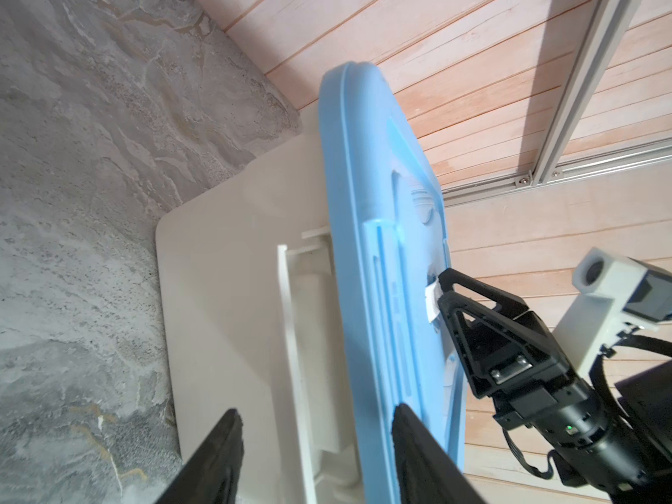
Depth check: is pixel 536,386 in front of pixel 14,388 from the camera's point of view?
nope
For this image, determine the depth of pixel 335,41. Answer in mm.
350 mm
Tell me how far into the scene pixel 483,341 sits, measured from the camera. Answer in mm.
245 mm
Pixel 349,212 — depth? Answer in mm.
108 mm
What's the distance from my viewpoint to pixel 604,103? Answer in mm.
523 mm
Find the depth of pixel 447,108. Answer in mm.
495 mm
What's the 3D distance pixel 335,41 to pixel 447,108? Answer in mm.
236 mm
